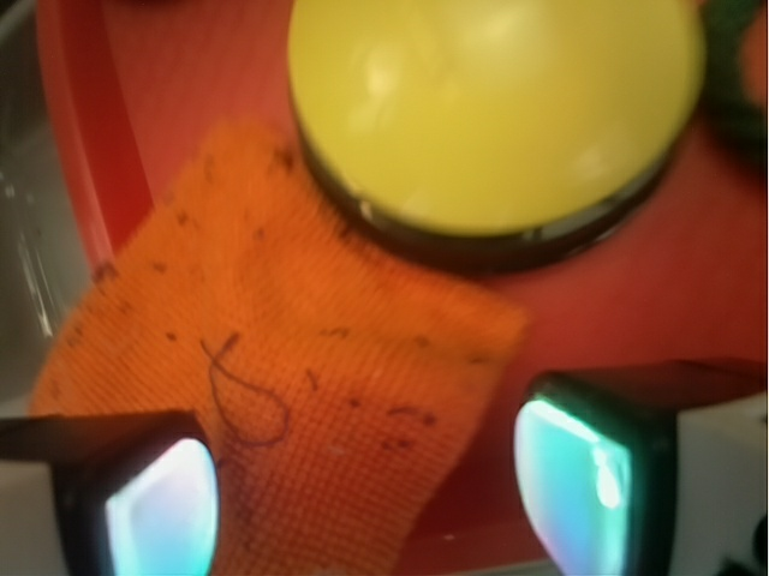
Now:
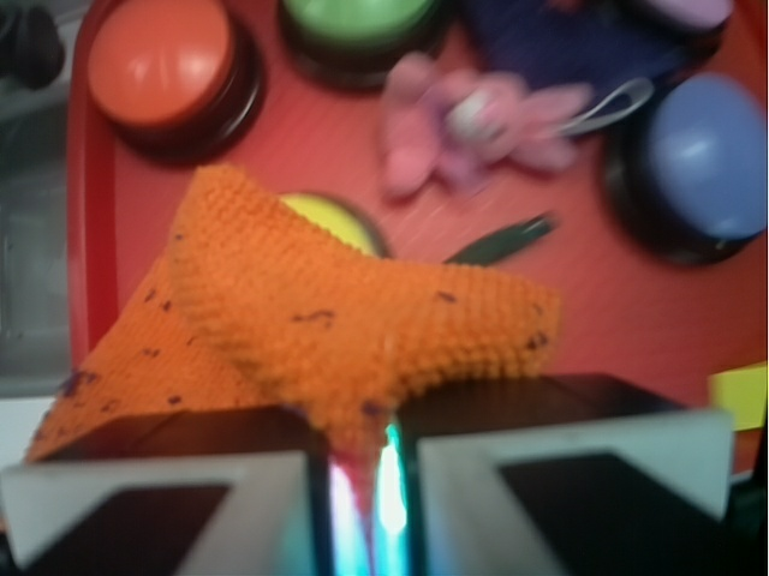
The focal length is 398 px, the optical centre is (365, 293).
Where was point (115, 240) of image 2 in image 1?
[134, 126]
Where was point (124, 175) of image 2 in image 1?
[122, 26]
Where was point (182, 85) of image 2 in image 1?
out of view
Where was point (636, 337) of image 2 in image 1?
out of view
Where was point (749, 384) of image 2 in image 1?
out of view
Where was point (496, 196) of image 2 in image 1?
out of view
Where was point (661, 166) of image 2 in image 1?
out of view
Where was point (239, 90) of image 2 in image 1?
out of view
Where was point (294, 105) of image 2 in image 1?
out of view
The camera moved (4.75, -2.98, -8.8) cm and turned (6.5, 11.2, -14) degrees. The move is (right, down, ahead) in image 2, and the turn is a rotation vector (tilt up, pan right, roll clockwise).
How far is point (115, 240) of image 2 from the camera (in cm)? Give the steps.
Match in image 1: (134, 126)
Lens distortion: too large to triangulate
Depth by eye ≈ 19.6 cm
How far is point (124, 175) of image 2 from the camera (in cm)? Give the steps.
Match in image 1: (122, 26)
Lens distortion: too large to triangulate
Depth by eye ≈ 19.9 cm
